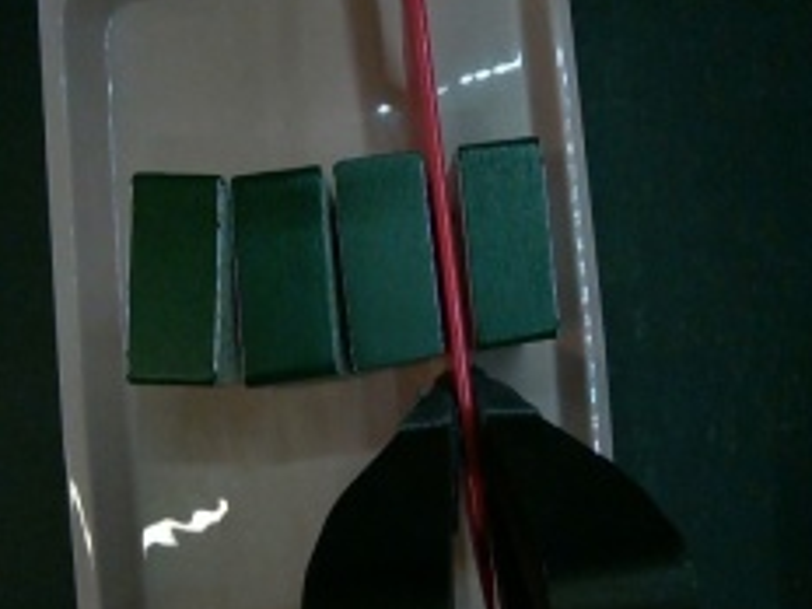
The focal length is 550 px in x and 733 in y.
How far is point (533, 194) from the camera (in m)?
0.129
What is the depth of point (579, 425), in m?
0.161
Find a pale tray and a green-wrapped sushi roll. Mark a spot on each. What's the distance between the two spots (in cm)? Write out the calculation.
Pale tray: at (208, 565), depth ≈ 15.2 cm
Green-wrapped sushi roll: at (376, 267), depth ≈ 12.4 cm
Difference in the image plane ≈ 7.8 cm
Depth difference = 15.2 - 12.4 = 2.8 cm
Total distance = √(difference in the image plane² + depth difference²) = √(7.8² + 2.8²) = 8.3 cm
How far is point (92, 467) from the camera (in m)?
0.148
